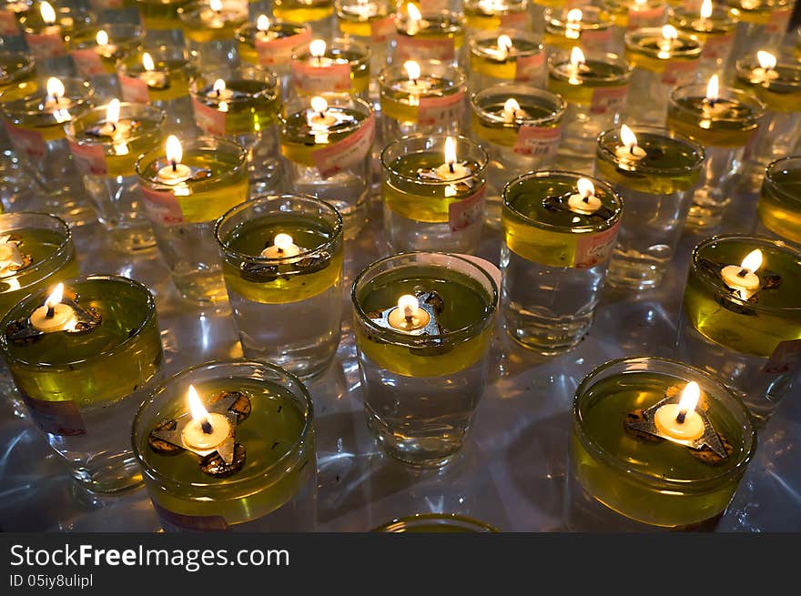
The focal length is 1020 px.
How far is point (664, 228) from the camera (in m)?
0.561
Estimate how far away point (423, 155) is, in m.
0.581
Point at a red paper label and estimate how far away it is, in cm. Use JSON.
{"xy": [188, 520], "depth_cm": 38.6}
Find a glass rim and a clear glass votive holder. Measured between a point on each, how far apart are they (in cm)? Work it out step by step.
Glass rim: pixel (228, 367), depth ≈ 43.5 cm
Clear glass votive holder: pixel (426, 355), depth ≈ 42.7 cm
Gap in the image plane ≈ 8.5 cm
Depth gap = 43.5 − 42.7 = 0.8 cm
Distance = √(gap in the image plane² + depth gap²) = √(8.5² + 0.8²) = 8.5 cm
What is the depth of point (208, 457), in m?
0.401
